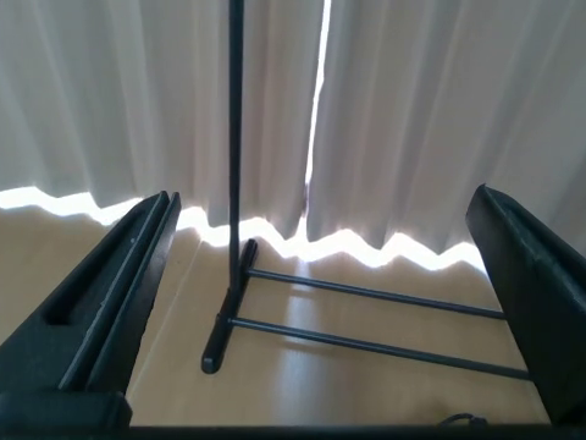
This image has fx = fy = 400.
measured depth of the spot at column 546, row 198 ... 40.2in.
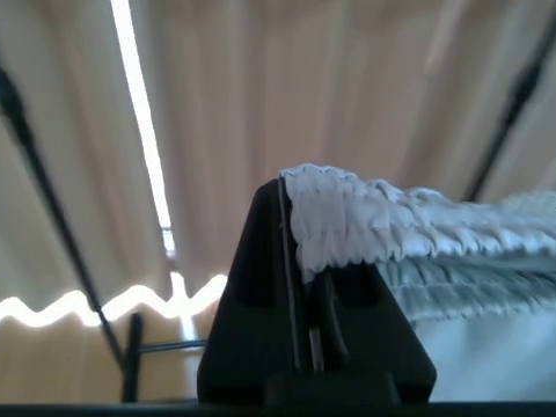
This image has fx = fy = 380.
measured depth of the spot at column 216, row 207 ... 42.2in.
